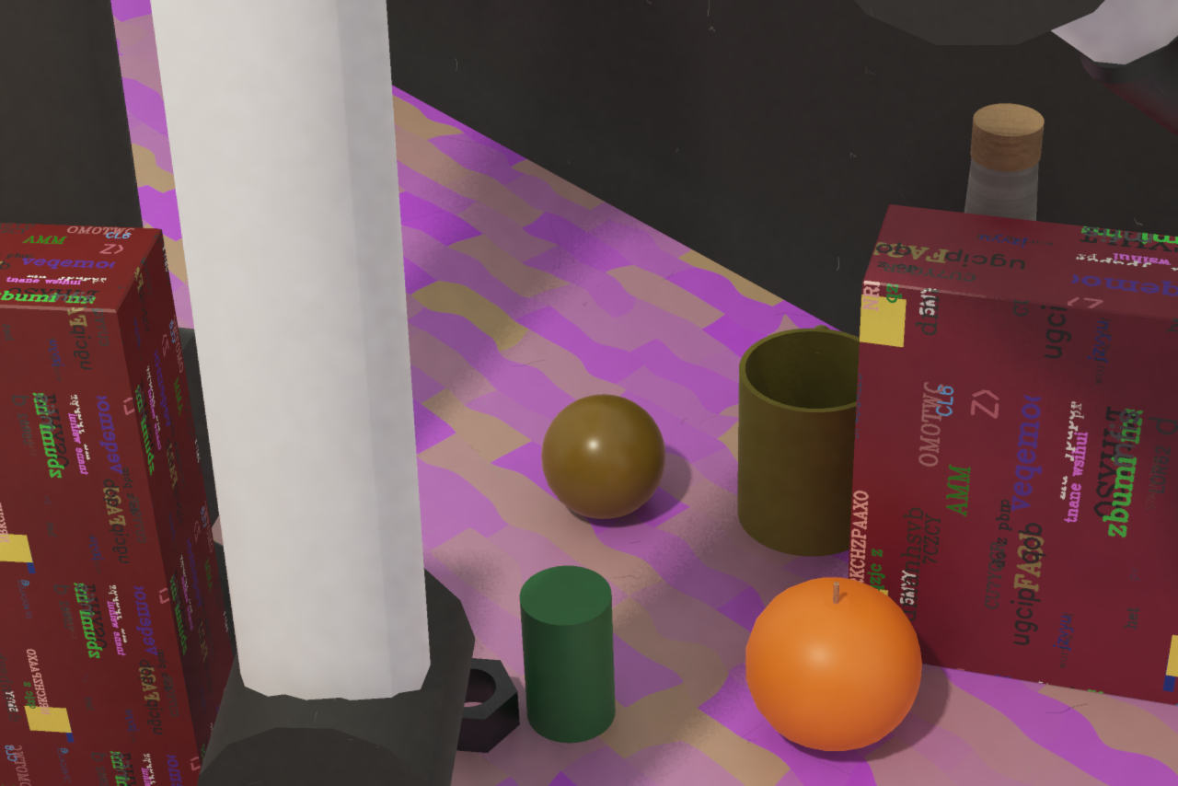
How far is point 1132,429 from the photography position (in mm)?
892

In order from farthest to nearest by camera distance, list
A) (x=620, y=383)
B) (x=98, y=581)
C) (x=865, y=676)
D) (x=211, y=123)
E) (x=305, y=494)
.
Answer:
(x=620, y=383), (x=865, y=676), (x=98, y=581), (x=305, y=494), (x=211, y=123)

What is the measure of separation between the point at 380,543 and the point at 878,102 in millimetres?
587

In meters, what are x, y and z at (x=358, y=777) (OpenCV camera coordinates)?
(-0.078, 0.130, 0.739)

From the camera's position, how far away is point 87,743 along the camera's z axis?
839 mm

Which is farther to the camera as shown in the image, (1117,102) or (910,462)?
(1117,102)

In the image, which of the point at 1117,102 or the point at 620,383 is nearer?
the point at 1117,102

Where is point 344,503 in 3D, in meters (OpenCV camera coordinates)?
(-0.078, 0.035, 0.694)

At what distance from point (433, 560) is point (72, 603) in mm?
292

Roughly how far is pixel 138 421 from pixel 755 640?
0.31 m

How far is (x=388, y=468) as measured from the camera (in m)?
0.70

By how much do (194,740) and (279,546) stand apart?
0.532ft

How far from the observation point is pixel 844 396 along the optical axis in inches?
42.61

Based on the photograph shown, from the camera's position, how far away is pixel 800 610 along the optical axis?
36.39 inches

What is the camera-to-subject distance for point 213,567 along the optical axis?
84.6 cm

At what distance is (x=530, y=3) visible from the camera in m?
1.43

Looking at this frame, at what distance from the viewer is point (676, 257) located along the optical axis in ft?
4.24
